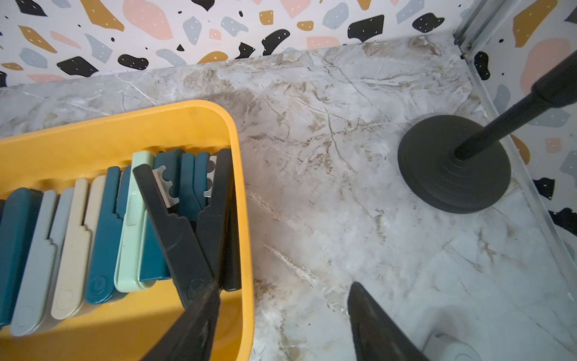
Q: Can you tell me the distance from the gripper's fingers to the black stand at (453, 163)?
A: The gap is 23.8 centimeters.
